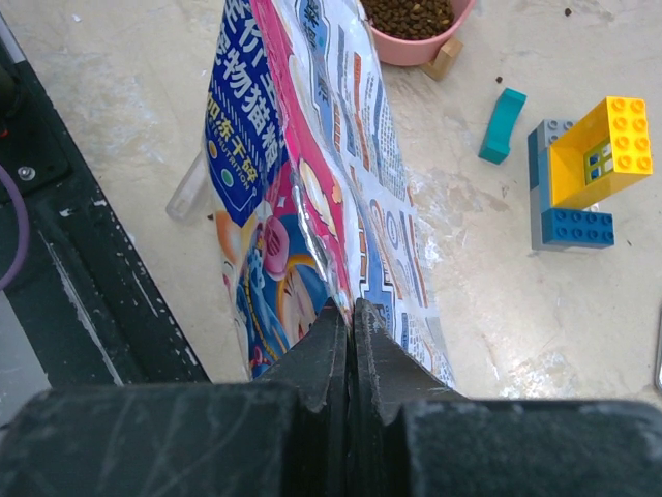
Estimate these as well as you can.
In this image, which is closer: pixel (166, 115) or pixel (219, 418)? pixel (219, 418)
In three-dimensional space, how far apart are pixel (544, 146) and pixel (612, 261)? 0.143 metres
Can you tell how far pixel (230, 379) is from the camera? 0.408 metres
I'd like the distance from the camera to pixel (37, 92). 0.456 metres
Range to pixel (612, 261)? 0.454 metres
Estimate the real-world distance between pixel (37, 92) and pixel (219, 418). 0.533 metres
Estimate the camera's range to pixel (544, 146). 0.441 metres
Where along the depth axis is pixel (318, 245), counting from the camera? 0.147 metres
